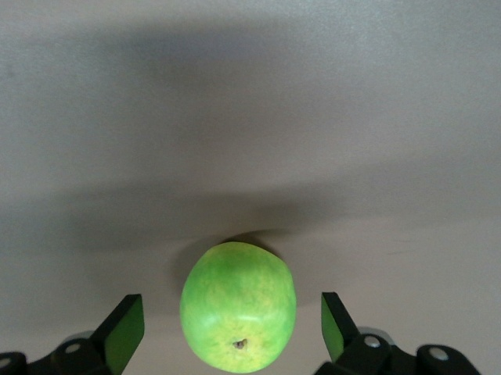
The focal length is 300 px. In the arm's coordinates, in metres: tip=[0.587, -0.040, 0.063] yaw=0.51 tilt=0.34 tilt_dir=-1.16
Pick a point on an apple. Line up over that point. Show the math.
Apple: pixel (239, 306)
Going straight down, the gripper lands at: (236, 264)
Offset right in the image: about 0.003 m
Offset up in the image: about -0.012 m
Image right, in the arm's axes = (cos(yaw), sin(yaw)) = (cos(0.51), sin(0.51)) = (0.873, 0.488)
Image up, in the arm's axes = (-sin(yaw), cos(yaw)) = (-0.488, 0.873)
Move = offset right * image right + offset up * image up = 0.003 * (0.873, 0.488) + (-0.012) * (-0.488, 0.873) = (0.008, -0.009) m
New position = tip + move = (0.587, -0.040) + (0.008, -0.009) = (0.595, -0.049) m
Distance to move = sqrt(0.008^2 + (-0.009)^2) = 0.012 m
Lined up before moving (within 0.02 m)? 0.012 < 0.02, so yes
